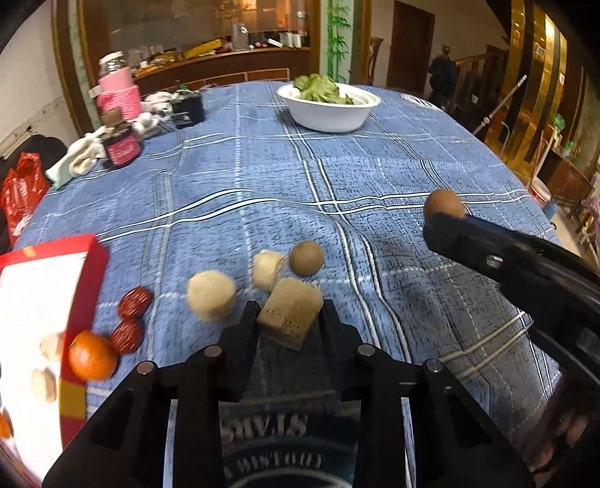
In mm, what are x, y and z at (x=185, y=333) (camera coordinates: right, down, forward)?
(-65, 54, 127)

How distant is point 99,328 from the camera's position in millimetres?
123

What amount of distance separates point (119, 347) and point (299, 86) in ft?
1.27

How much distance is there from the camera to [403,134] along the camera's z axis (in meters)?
0.31

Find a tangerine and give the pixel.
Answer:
[92, 356]

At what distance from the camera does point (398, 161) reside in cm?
24.3

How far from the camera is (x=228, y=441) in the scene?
88 millimetres

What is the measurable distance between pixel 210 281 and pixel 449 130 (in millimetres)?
499

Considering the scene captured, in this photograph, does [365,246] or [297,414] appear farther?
[365,246]

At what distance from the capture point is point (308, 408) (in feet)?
0.33

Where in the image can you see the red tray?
(88,264)

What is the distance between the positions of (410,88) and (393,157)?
4758 mm

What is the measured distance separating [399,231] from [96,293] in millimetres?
256

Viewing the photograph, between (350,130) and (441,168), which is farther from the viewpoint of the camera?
(350,130)

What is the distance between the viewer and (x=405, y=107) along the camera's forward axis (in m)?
0.40

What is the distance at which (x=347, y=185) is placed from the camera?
0.22 metres

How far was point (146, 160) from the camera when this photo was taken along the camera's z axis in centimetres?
26.2

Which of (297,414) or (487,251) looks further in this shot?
(297,414)

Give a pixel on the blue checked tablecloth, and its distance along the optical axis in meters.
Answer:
(375, 169), 0.233 meters

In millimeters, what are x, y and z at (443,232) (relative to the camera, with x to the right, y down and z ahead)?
(66, -6, 82)
